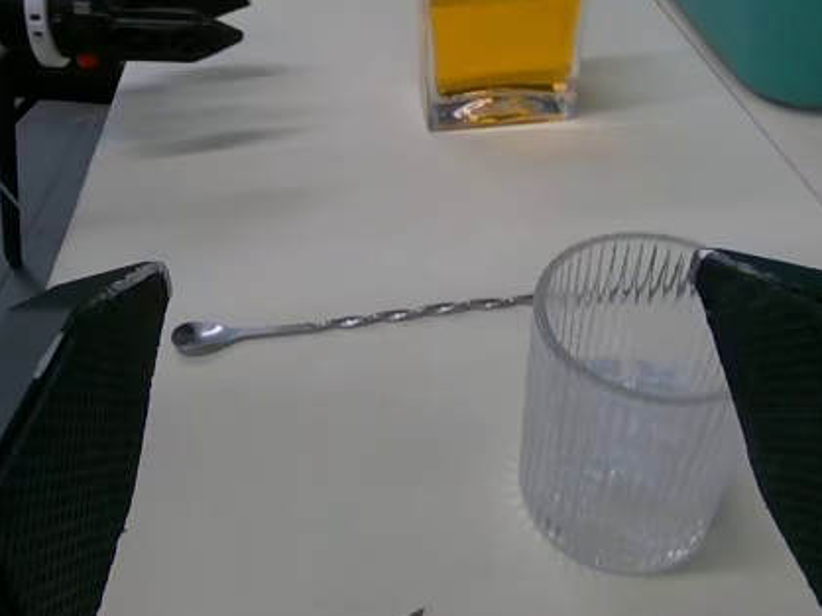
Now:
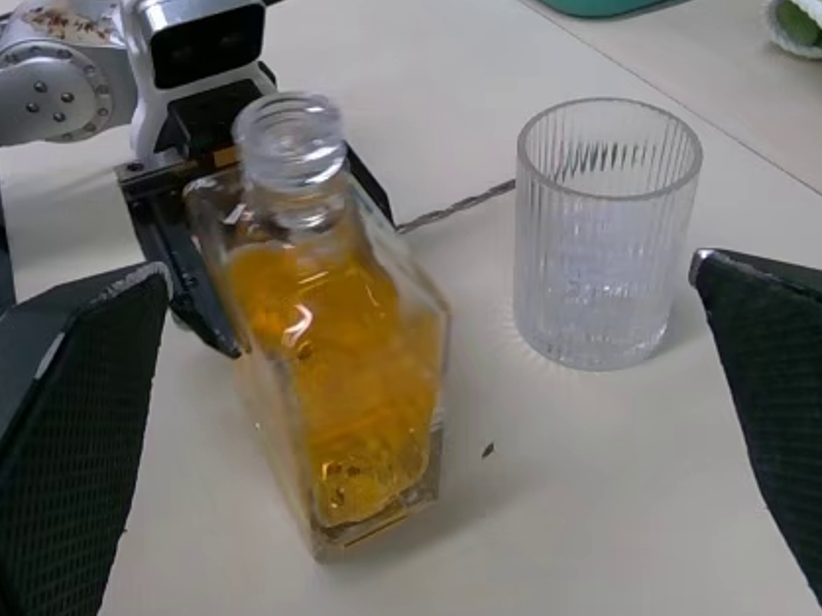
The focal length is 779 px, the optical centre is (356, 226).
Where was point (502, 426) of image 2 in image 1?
[451, 595]
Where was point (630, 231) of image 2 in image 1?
[640, 430]
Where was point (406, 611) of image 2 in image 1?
out of view
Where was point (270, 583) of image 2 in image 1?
out of view
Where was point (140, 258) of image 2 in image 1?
[175, 261]
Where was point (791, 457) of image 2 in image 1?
on the gripper
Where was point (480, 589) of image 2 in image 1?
out of view
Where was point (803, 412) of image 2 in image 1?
on the gripper
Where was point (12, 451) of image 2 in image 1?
on the gripper
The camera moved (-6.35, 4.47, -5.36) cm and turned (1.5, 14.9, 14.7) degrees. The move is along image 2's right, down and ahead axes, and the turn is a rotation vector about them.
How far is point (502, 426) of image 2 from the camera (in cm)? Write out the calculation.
In image 1: (451, 595)
Lens distortion: small
Without the rotation = (451, 595) rotated by (-1.5, -14.9, -14.7) degrees = (343, 605)
Shift in y = 605 − 426 = 179 px
Pixels from centre = 605 − 226 = 379 px
Depth = (focal length × move down − pixels from centre × move ahead) ÷ shift = (779 × 4.47 − 379 × (-5.36)) ÷ 179 = (3482.13 − (-2031.44)) ÷ 179 = 5513.57 ÷ 179 = 30.8 cm
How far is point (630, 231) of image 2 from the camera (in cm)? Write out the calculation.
In image 1: (640, 430)
Lens distortion: small
Without the rotation = (640, 430) rotated by (-1.5, -14.9, -14.7) degrees = (471, 389)
Shift in x = 471 − 630 = -159 px
Pixels from centre = 471 − 356 = 115 px
Depth = (focal length × move right − pixels from centre × move ahead) ÷ shift = (779 × (-6.35) − 115 × (-5.36)) ÷ (-159) = (-4946.65 − (-616.4)) ÷ (-159) = -4330.25 ÷ (-159) = 27.2 cm
